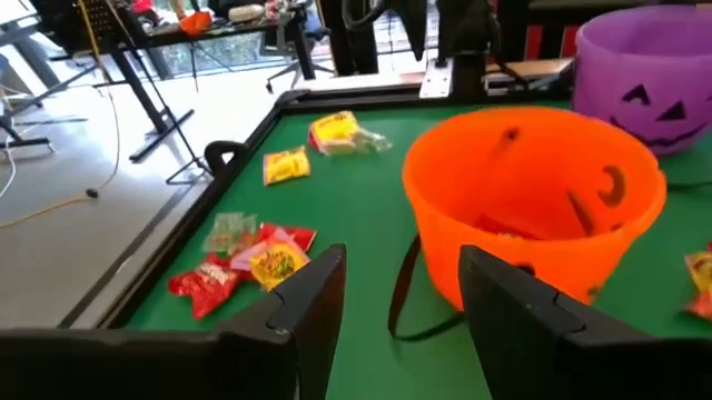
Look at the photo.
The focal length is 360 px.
[INFO] the yellow packet near (285,166) width, estimated: 7.1 centimetres
[INFO] depth to the orange bucket near (535,183): 36.1 centimetres
[INFO] the candy packet near (337,137) depth: 59.2 centimetres
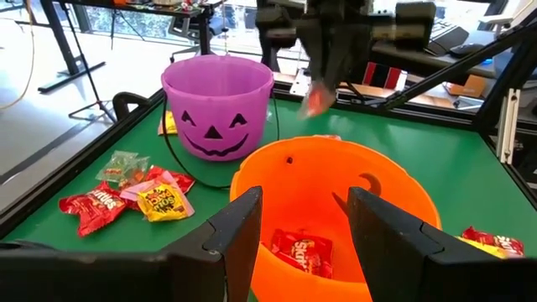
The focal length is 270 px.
[INFO] depth to the orange bucket near (303,168): 32.1 centimetres
[INFO] the yellow packet near (164,205) depth: 35.9 centimetres
